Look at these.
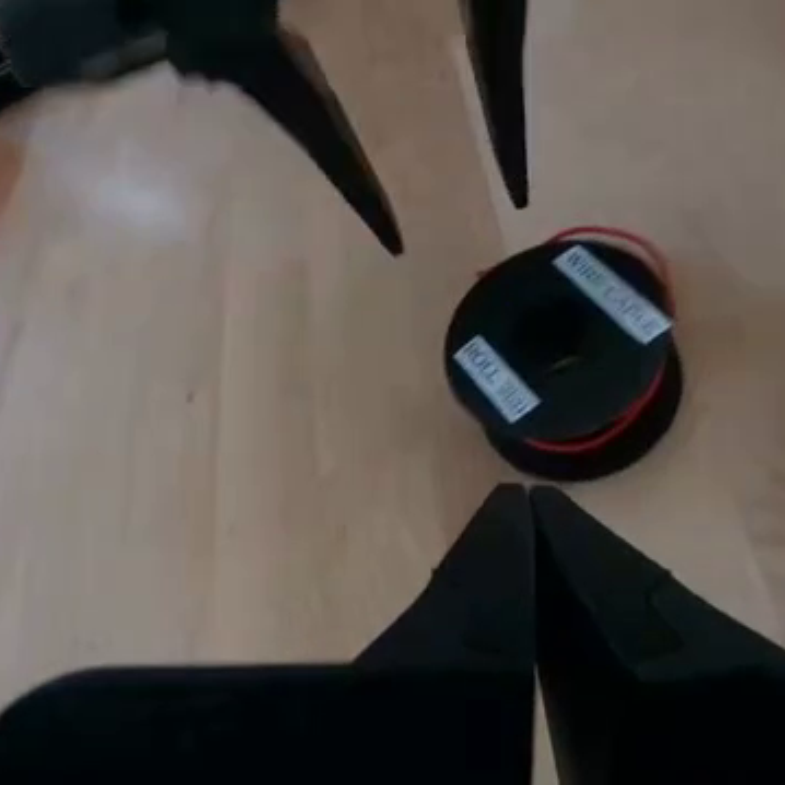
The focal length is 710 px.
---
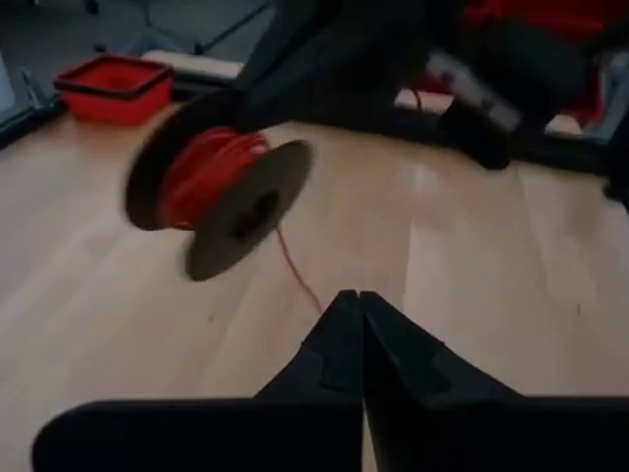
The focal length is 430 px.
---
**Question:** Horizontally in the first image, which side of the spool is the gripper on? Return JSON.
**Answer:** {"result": "left"}

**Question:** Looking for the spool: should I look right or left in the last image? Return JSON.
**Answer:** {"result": "left"}

